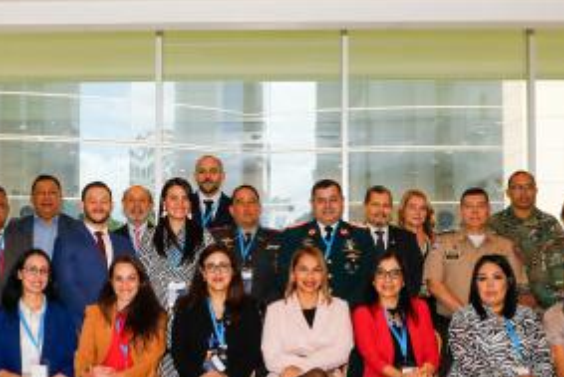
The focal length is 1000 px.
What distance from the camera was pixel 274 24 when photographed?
7.77m

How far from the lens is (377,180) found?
30.5 ft

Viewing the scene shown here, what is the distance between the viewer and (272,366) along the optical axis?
197 inches

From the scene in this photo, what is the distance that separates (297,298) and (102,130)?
15.3 ft

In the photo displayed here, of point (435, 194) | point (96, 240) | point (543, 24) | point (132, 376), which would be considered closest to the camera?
point (132, 376)

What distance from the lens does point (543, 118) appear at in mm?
9212

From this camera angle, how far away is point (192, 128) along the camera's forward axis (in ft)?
30.6

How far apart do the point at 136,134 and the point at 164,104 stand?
38 centimetres

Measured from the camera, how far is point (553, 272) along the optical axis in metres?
6.02

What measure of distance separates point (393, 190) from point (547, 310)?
3.88 meters

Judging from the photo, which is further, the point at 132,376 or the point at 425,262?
the point at 425,262

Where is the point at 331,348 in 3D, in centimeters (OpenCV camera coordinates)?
(25, 81, 503)

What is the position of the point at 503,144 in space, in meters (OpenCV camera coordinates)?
(2.01, -0.39, 9.19)

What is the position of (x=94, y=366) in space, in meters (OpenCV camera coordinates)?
(-0.96, 0.90, 5.04)

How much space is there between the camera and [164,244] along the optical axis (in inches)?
229

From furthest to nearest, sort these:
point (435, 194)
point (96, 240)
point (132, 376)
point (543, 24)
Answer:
1. point (435, 194)
2. point (543, 24)
3. point (96, 240)
4. point (132, 376)

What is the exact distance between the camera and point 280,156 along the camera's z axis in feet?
30.6

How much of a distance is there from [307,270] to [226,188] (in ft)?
14.0

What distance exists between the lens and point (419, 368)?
194 inches

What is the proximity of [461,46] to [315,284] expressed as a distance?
4.74m

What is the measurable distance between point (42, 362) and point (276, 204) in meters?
4.39

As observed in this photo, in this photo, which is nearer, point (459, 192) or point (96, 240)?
point (96, 240)
